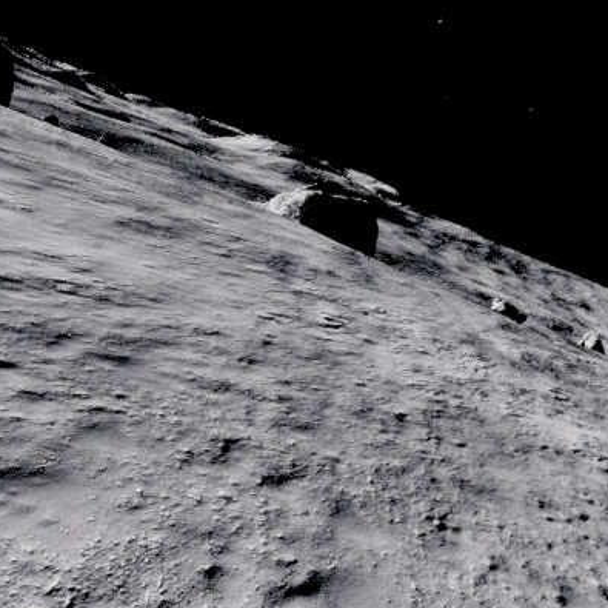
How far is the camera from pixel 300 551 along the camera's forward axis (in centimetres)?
745

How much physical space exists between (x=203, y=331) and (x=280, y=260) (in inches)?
610

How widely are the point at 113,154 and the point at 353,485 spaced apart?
140 ft

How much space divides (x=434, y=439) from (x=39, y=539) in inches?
372

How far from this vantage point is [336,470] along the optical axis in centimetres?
982

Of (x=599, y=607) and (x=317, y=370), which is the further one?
(x=317, y=370)

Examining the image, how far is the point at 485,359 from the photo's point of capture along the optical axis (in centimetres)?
2454

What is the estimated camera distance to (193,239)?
82.7 feet

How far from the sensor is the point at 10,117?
40.4 meters

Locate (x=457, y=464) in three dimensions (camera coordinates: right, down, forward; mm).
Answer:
(3630, 3662, 12192)

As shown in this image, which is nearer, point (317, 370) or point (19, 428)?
point (19, 428)

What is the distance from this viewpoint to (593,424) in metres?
20.5

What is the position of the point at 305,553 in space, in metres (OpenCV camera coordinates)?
(0.03, 3.38, 7.45)

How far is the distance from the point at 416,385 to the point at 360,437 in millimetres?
5717

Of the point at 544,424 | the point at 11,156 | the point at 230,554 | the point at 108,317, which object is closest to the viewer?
the point at 230,554

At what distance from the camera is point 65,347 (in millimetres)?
10164

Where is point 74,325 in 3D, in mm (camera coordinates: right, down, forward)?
(-5043, 402, 11188)

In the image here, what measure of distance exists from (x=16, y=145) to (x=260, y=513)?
31.3 metres

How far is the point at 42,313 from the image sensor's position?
11.1 m

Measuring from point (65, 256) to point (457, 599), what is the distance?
13.4 m

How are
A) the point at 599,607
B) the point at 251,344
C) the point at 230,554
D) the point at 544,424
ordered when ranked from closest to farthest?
the point at 230,554 < the point at 599,607 < the point at 251,344 < the point at 544,424

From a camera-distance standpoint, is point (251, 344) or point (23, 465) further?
point (251, 344)

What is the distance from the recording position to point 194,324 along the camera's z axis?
14.1 m
